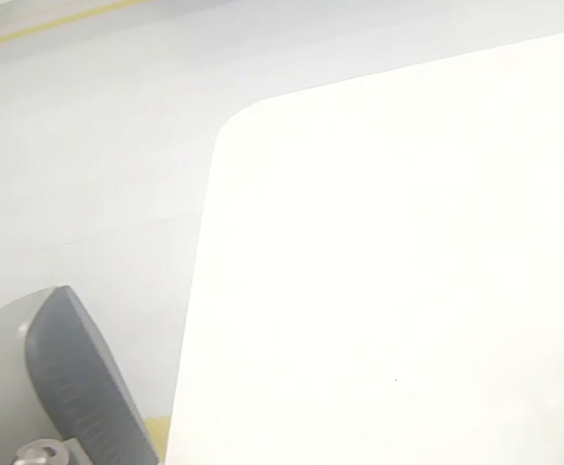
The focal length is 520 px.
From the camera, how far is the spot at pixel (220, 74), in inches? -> 87.0 in
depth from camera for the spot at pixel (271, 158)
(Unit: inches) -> 17.7 in
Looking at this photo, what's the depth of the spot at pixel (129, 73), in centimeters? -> 245.8 cm
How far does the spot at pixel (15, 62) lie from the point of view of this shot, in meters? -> 2.953 m
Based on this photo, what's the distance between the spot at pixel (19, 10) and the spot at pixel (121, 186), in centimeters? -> 201.3 cm
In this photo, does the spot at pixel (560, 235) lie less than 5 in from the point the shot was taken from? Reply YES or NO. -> NO
